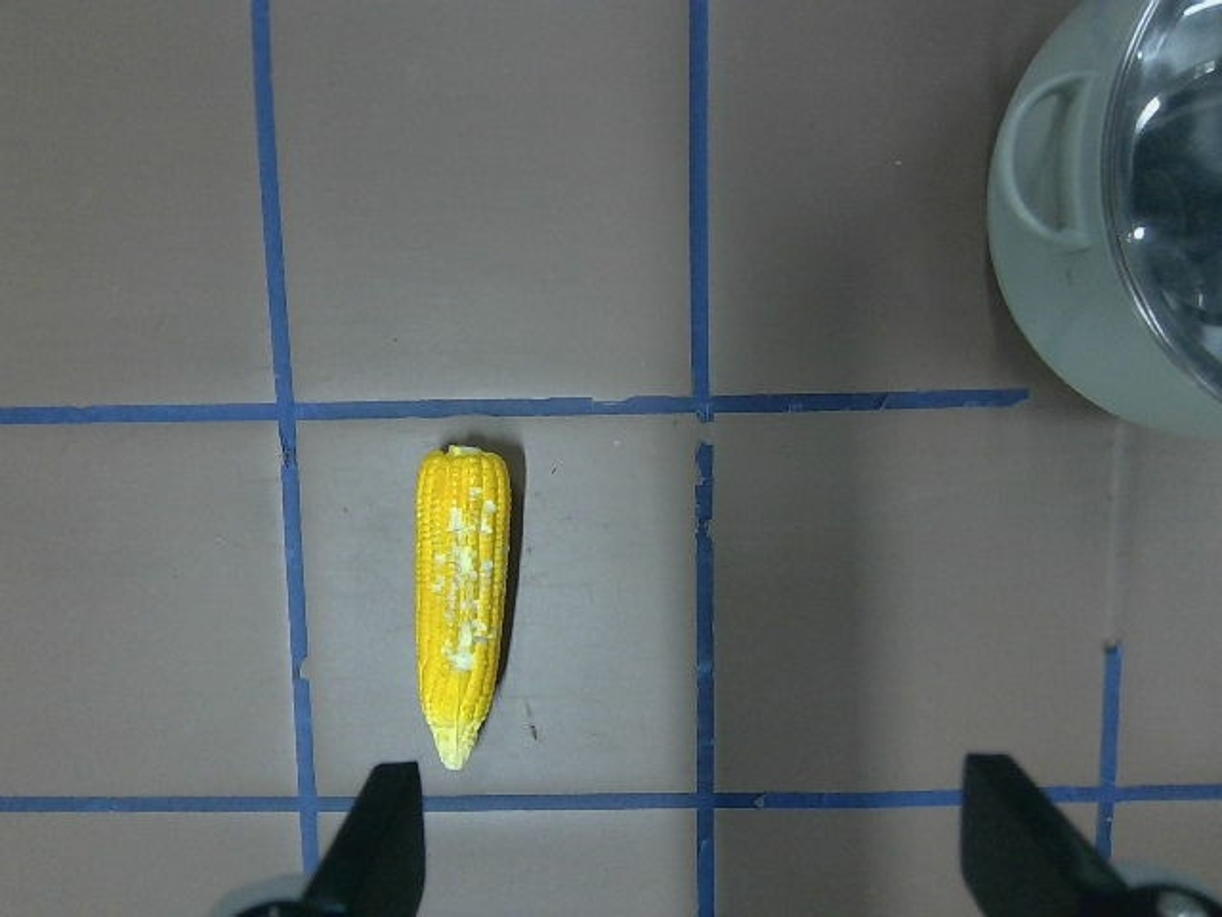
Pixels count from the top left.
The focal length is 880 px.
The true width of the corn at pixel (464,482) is 5 centimeters.
